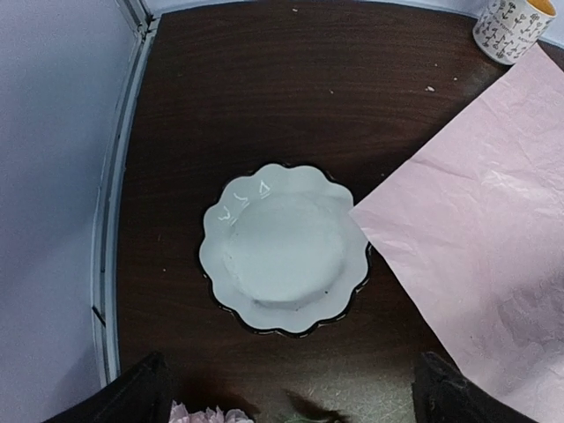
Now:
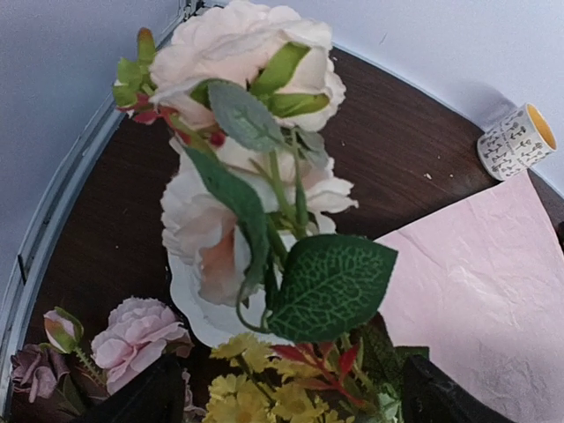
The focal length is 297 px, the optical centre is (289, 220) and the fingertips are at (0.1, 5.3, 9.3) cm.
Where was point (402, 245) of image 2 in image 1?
[418, 172]
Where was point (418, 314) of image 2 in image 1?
[456, 235]
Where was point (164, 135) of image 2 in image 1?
[164, 156]
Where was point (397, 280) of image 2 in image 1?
[424, 209]
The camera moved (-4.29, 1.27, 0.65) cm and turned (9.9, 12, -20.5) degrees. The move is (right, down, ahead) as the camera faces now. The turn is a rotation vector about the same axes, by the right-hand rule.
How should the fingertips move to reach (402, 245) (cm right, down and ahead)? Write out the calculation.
In image 1: (418, 172)
Lens distortion: too large to triangulate
Depth ~ 27.5 cm
Right of the camera ~ 11.0 cm
Down from the camera ~ 2.4 cm
Offset = (right, down, depth) - fingertips = (11.0, 2.4, 27.5) - (0.1, 5.3, 9.3) = (10.9, -2.9, 18.2) cm
Would the fingertips close on that exact spot? no
